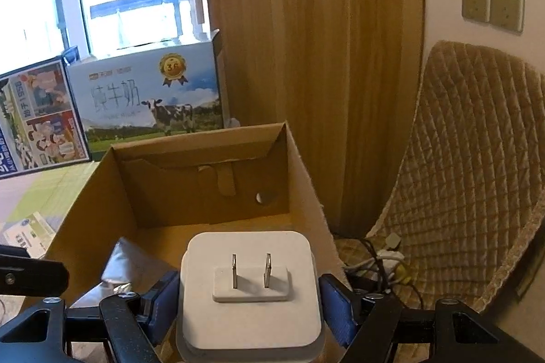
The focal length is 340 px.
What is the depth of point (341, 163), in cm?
86.3
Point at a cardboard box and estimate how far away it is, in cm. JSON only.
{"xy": [162, 88], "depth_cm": 55.7}
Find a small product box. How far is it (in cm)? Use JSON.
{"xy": [22, 119], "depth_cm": 56.2}
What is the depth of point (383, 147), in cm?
85.5
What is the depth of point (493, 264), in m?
0.466
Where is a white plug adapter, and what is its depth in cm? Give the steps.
Location: (251, 318)
Opposite edges: (179, 303), (319, 300)
Size in pixels = √((319 - 179)² + (303 - 300)²) = 140 px
Physical size ≈ 5.0 cm
Distance = focal length × physical size / size in pixels = 340 × 5.0 / 140 = 12.1 cm
